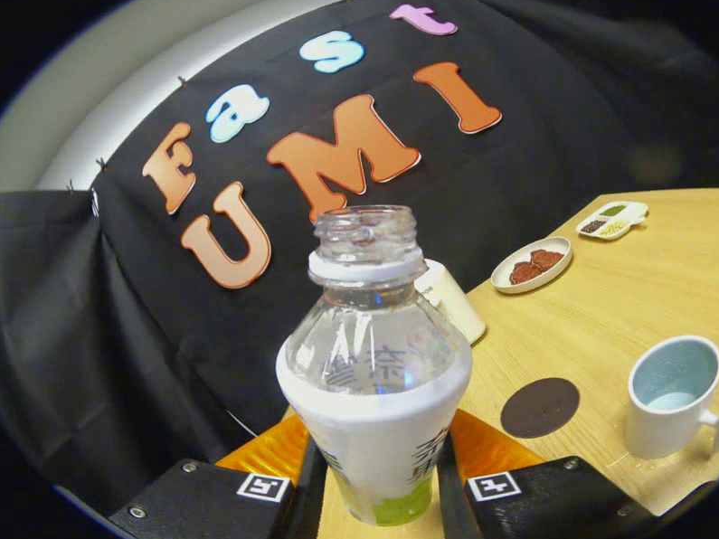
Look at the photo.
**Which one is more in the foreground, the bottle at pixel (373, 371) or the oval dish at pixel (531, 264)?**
Of the bottle at pixel (373, 371) and the oval dish at pixel (531, 264), nearest the camera position is the bottle.

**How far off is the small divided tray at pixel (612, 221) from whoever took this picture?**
Seen from the camera, the small divided tray at pixel (612, 221) lies at a depth of 0.448 meters.

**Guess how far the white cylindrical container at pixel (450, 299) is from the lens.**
The white cylindrical container at pixel (450, 299) is at a depth of 0.437 meters.

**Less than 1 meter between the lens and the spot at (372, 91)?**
Yes

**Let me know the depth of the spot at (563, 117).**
The estimated depth of the spot at (563, 117) from the camera is 0.632 meters.

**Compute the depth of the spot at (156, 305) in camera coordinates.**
From the lens, the spot at (156, 305) is about 0.828 meters away.

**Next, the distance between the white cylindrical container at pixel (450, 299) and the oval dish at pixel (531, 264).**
The distance separating the white cylindrical container at pixel (450, 299) and the oval dish at pixel (531, 264) is roughly 0.249 meters.

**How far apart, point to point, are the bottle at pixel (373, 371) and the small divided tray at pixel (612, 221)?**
The estimated distance from the small divided tray at pixel (612, 221) to the bottle at pixel (373, 371) is 0.663 meters.

